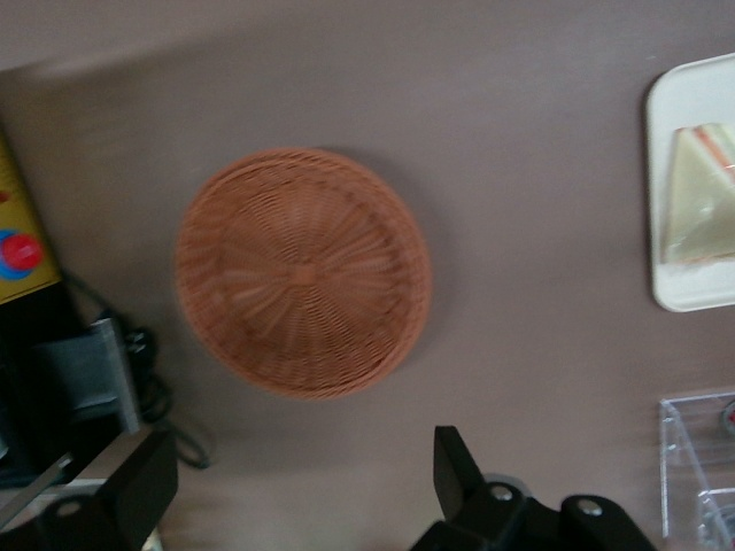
Question: Checking: how far is point (216, 442) from point (45, 17)?
Options: 56.5 cm | 38.8 cm | 82.3 cm
Answer: 56.5 cm

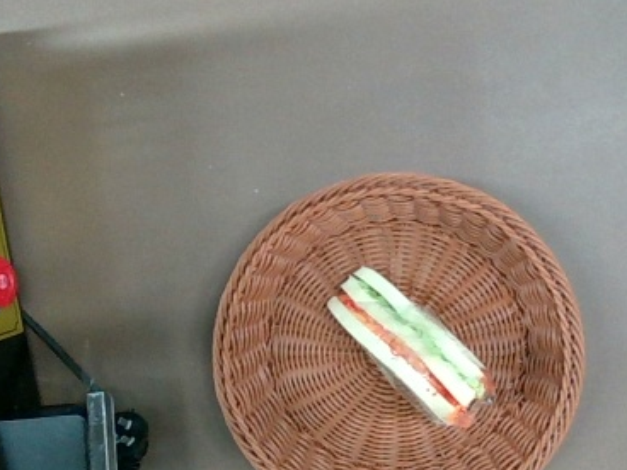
Question: Checking: how far is point (612, 402) from point (237, 435)?
Options: 32.2 cm | 120.8 cm | 62.4 cm | 16.6 cm
Answer: 32.2 cm

